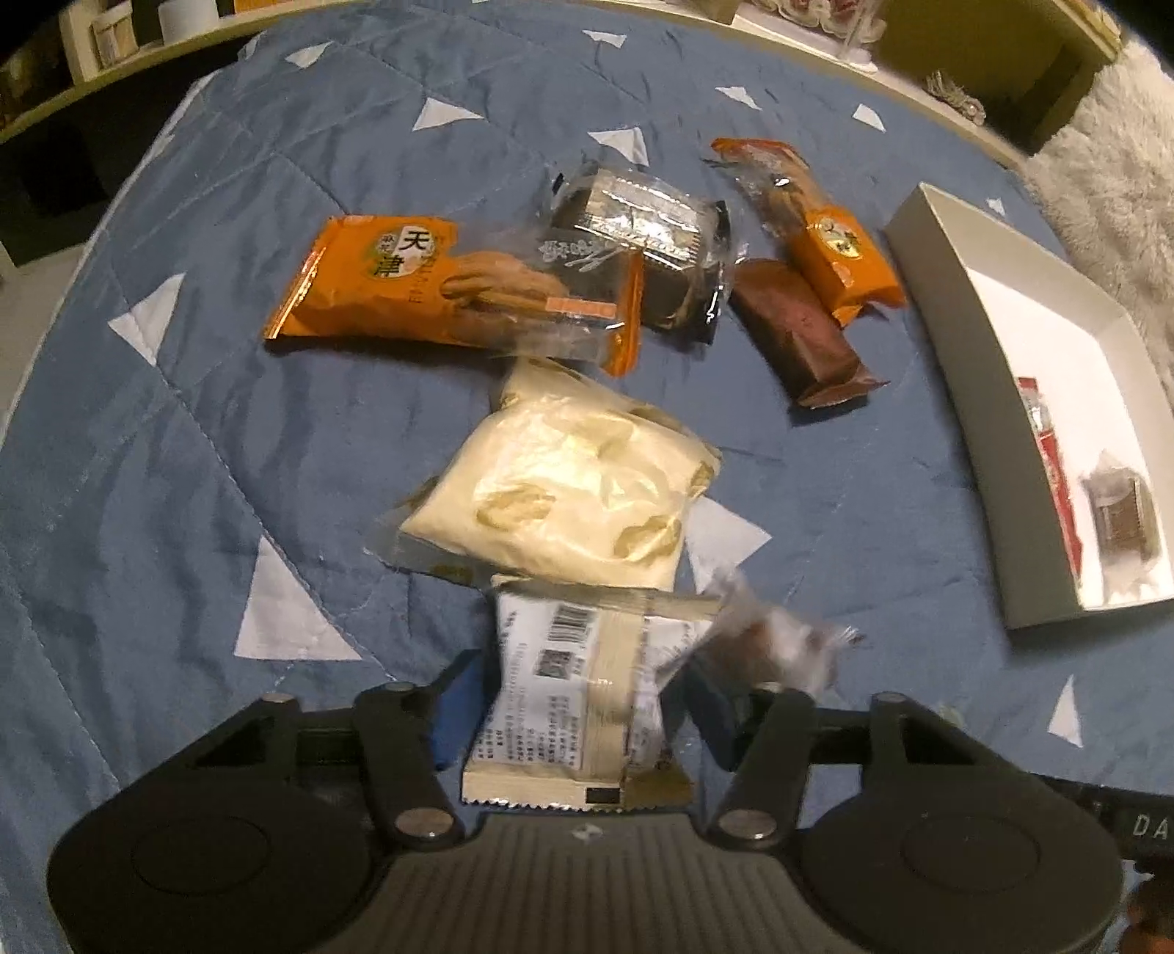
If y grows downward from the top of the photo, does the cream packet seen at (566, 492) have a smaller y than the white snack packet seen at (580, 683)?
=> Yes
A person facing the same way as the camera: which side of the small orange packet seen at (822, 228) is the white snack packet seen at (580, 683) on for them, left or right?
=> Left
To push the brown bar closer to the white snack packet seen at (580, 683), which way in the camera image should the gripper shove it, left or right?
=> Left
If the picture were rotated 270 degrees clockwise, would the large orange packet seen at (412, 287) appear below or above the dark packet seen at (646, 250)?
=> Below
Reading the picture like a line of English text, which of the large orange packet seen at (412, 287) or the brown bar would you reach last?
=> The brown bar
